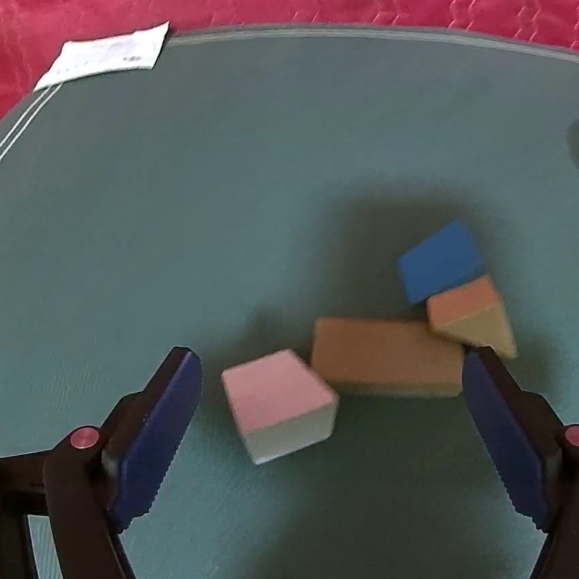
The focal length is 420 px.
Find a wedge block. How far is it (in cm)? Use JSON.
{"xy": [470, 314], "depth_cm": 14.9}
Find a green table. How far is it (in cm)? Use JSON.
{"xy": [196, 184], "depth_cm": 23.9}
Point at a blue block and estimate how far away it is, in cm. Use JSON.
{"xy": [441, 261], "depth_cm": 18.3}
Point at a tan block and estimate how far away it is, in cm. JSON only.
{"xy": [387, 363], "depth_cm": 15.0}
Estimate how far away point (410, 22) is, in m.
0.46
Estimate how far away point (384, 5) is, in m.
0.45
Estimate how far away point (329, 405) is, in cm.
12.3
